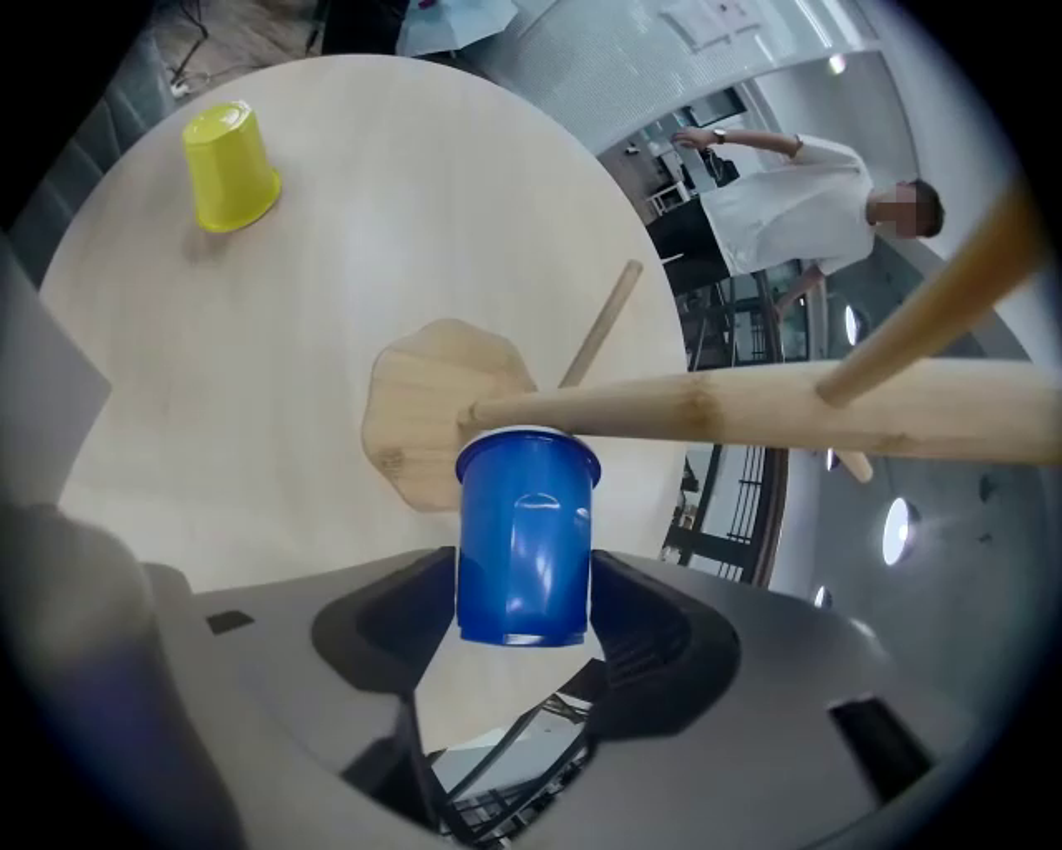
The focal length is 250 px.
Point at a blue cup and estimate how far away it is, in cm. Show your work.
Pixel: (528, 482)
Endpoints: (461, 534), (589, 538)
Size in the image = √((589 − 461)² + (538 − 534)²) = 128 px
True size ≈ 5.0 cm
Distance = focal length × true size ÷ size in the image = 250 × 5.0 ÷ 128 = 9.8 cm
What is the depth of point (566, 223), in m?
0.280
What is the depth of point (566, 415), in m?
0.103
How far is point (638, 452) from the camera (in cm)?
38.9
